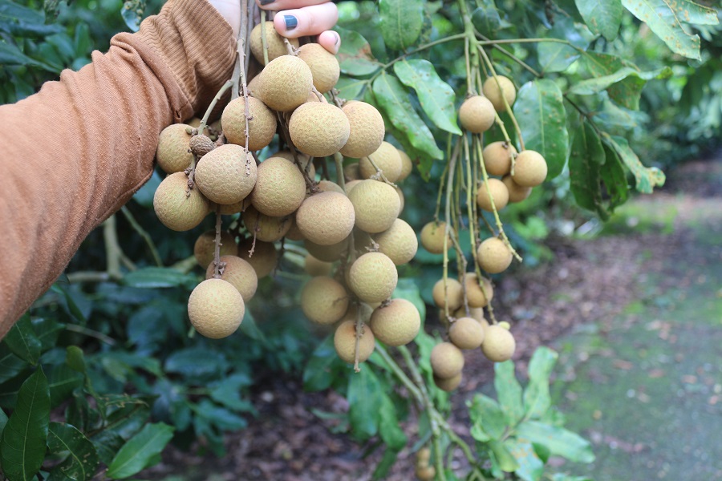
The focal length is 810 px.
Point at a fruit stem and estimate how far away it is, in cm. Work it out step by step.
Location: (217, 244)
Edges: (217, 278), (218, 204)
Apparent size = sqrt((218 - 217)^2 + (278 - 204)^2) = 74 px
True size: about 3.5 cm
Distance from the camera = focal length * true size / apparent size = 810 * 3.5 / 74 = 38.3 cm
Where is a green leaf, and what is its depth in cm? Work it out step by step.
Location: (543, 123)
Edges: (533, 81), (557, 175)
Apparent size = sqrt((557 - 533)^2 + (175 - 81)^2) = 97 px
True size: about 5.8 cm
Distance from the camera = focal length * true size / apparent size = 810 * 5.8 / 97 = 48.4 cm
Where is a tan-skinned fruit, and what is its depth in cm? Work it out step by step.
Location: (226, 174)
Edges: (200, 188), (253, 159)
Apparent size = sqrt((253 - 200)^2 + (188 - 159)^2) = 60 px
True size: about 2.7 cm
Distance from the camera = focal length * true size / apparent size = 810 * 2.7 / 60 = 36.5 cm
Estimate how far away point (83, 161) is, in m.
0.36
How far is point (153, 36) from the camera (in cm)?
42.2
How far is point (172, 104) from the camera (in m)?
0.41
